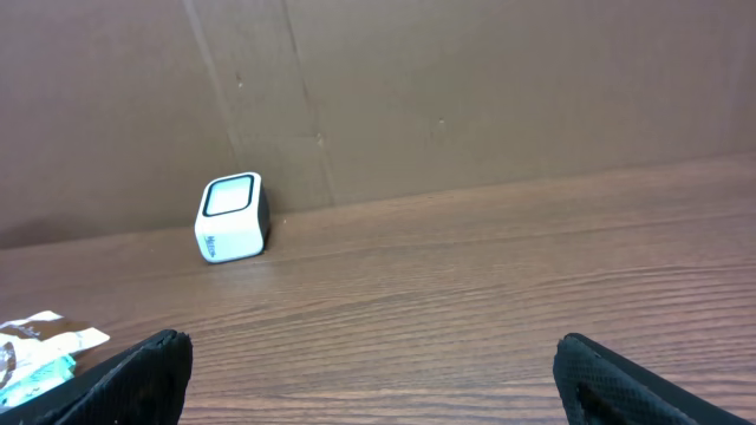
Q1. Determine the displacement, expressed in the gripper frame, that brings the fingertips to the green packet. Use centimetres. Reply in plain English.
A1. The displacement from the fingertips to the green packet in the end-effector frame is 28.6 centimetres to the left, 20.1 centimetres down and 17.3 centimetres forward.

